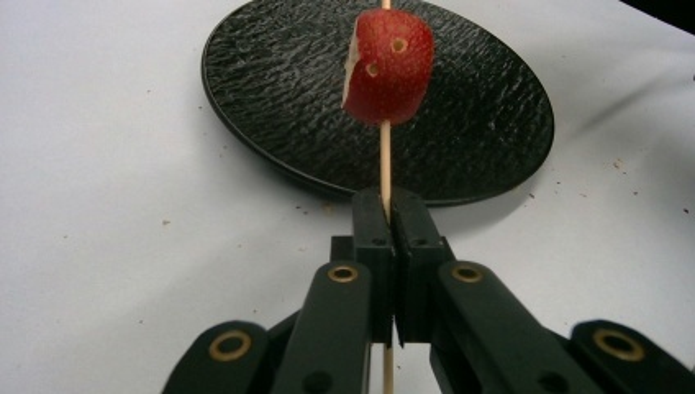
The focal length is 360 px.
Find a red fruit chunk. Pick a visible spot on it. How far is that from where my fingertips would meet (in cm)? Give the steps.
Where the fingertips would meet: pixel (380, 217), depth: about 11.2 cm
Red fruit chunk: pixel (387, 66), depth: about 8.6 cm
Ahead = object depth - fingertip depth = 8.6 - 11.2 = -2.6 cm
Right of the fingertips: about -0.1 cm
Down from the fingertips: about -3.8 cm
Total distance = sqrt(ahead^2 + right^2 + down^2) = sqrt((-2.6)^2 + (-0.1)^2 + (-3.8)^2) = 4.6 cm
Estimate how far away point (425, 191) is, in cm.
16.0
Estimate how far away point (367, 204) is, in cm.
9.9
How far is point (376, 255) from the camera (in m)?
0.08
